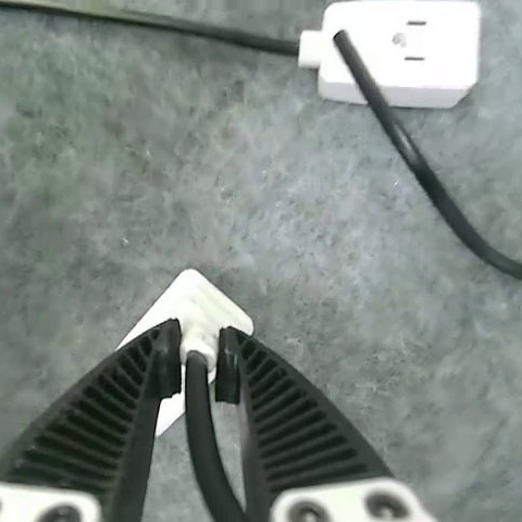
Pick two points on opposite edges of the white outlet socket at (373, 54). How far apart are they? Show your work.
Actual span ≈ 5.7 cm
Opposite edges: (300, 54), (480, 54)
Span in the image = 480 - 300 = 180 px
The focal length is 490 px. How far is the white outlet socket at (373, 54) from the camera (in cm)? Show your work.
Distance from the camera = focal length * actual span / span in the image = 490 * 5.7 / 180 = 15.5 cm
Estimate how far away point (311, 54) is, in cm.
16.5
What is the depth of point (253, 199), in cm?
17.5
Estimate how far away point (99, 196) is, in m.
0.170
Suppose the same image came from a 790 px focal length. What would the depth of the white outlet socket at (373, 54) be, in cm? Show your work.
Distance from the camera = focal length * actual span / span in the image = 790 * 5.7 / 180 = 25.0 cm
